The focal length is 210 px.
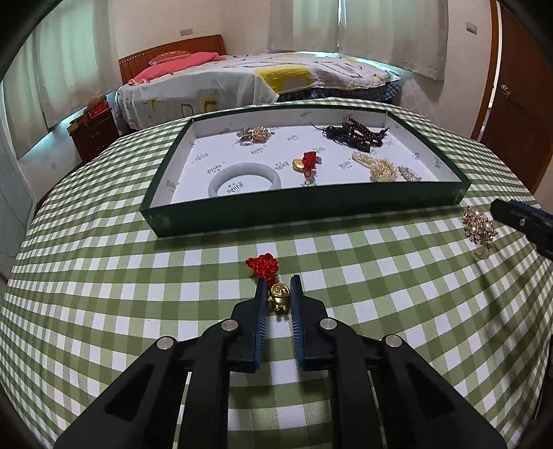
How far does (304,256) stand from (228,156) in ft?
0.542

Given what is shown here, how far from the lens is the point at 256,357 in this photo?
0.204ft

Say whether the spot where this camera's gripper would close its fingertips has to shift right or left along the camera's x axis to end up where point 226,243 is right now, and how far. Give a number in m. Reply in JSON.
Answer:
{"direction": "left", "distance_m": 0.041}

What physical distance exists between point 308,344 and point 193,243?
5.04 inches

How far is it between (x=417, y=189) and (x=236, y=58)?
249.3cm

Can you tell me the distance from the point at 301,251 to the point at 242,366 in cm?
10.3

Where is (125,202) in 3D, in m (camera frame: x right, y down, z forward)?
(-0.183, -0.034, 0.203)

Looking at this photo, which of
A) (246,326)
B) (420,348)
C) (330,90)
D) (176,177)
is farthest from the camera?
(330,90)

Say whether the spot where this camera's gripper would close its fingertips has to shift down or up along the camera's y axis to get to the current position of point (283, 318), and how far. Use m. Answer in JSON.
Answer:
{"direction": "down", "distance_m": 0.019}

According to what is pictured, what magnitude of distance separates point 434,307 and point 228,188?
210mm

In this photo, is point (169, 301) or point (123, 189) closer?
point (169, 301)

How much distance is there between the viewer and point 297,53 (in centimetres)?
143.3

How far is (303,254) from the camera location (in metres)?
0.153

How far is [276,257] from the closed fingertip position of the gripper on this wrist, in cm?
2.7

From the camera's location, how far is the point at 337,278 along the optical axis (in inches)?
5.49

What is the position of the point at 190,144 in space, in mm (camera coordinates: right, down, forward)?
(-127, -124, 268)

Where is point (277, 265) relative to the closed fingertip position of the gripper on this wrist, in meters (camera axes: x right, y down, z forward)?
(-0.001, -0.013, 0.004)

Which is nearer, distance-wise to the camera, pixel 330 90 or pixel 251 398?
pixel 251 398

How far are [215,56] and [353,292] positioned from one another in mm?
2415

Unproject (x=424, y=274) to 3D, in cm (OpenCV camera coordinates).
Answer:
(11.4, 3.4, 13.5)

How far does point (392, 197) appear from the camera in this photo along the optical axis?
0.164m

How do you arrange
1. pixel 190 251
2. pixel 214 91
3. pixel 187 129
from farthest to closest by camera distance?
pixel 214 91
pixel 187 129
pixel 190 251

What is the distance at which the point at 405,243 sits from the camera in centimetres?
15.5

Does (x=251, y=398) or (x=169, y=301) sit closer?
(x=251, y=398)

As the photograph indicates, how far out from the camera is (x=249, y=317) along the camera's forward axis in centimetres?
8.1

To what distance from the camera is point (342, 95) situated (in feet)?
2.448

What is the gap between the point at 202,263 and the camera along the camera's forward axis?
0.149 metres
